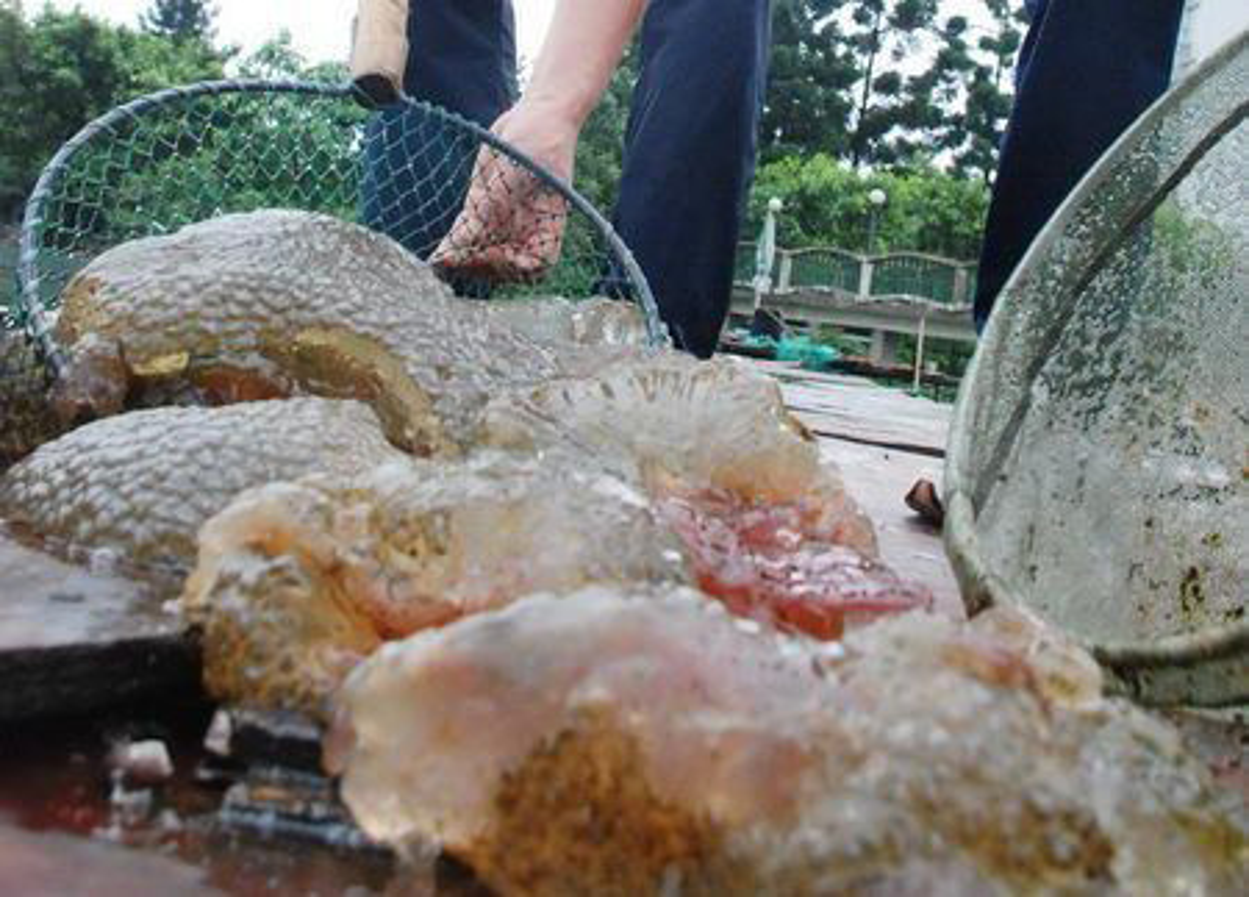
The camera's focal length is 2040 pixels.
**Question:** Between the gelatinous sea creature located at (401, 562) and the spot at pixel (778, 748), how far is it in metres?
**Answer:** 0.178 m

**Question:** How far from the camera would you say the gelatinous sea creature located at (401, 562) is in metres?
**Answer:** 0.789 m

**Question:** Give an estimate of the distance between the spot at pixel (487, 770) and the spot at pixel (525, 542). Measure in metres.
**Answer:** 0.107 m

